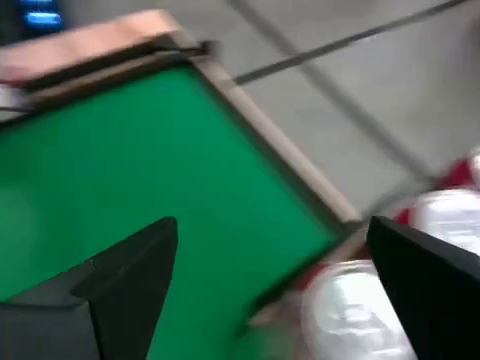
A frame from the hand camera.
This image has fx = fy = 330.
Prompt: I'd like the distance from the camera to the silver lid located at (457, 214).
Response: 183 millimeters.

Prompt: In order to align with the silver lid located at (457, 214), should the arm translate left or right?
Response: Right.

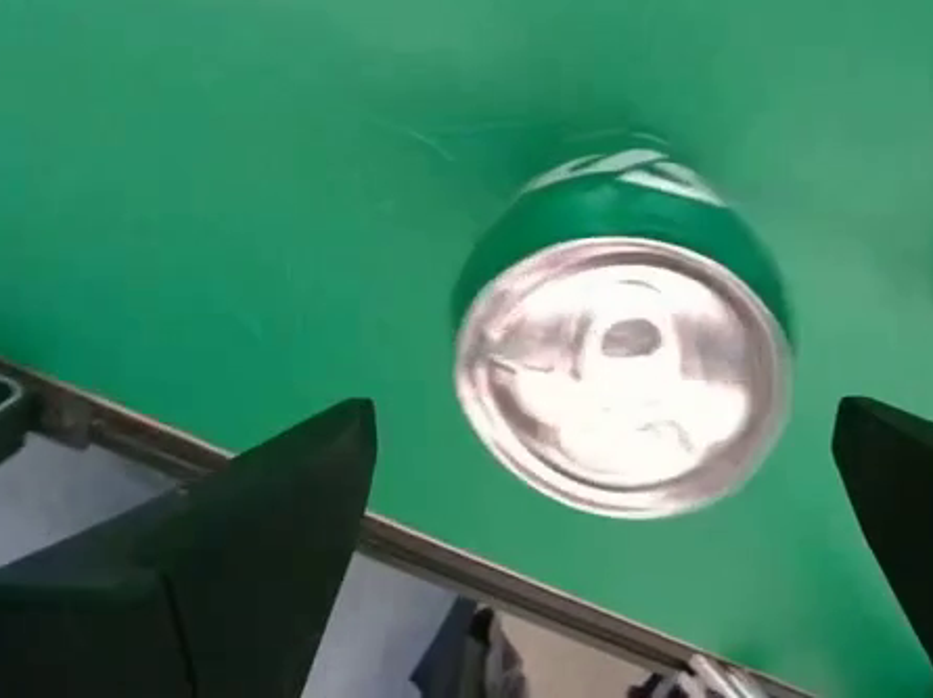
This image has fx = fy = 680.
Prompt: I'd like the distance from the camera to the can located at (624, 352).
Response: 115 millimeters.

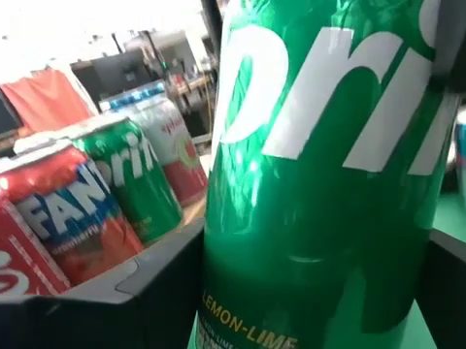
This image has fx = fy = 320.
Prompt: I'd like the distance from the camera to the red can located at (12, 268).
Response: 170 millimeters.

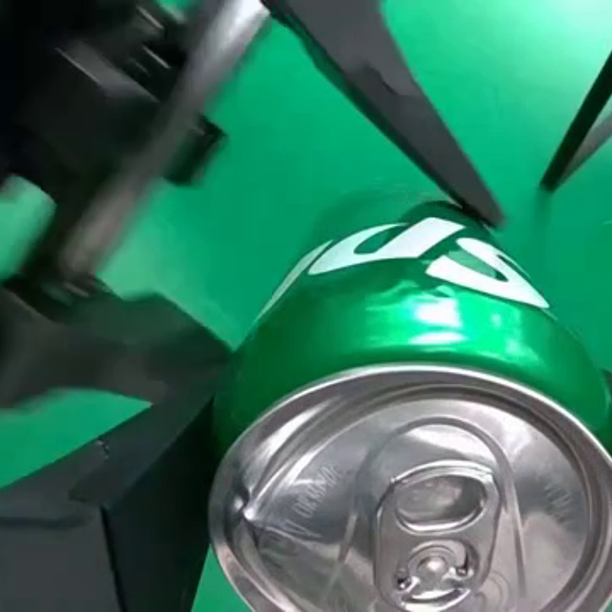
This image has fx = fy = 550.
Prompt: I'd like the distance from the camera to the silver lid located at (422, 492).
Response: 75 millimeters.

